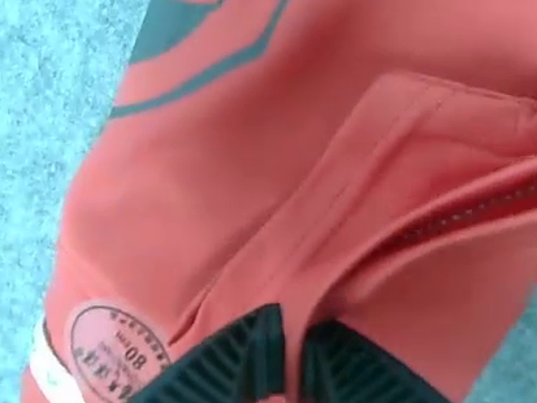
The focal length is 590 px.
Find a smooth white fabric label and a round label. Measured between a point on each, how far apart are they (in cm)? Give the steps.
Smooth white fabric label: at (56, 382), depth ≈ 16.4 cm
Round label: at (120, 355), depth ≈ 16.1 cm
Offset across the image ≈ 2.1 cm
Depth offset = 16.4 - 16.1 = 0.3 cm
Total distance = sqrt(offset across the image^2 + depth offset^2) = sqrt(2.1^2 + 0.3^2) = 2.1 cm
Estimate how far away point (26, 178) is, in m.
0.199
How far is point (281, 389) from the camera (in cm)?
12.1
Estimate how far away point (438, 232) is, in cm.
13.1
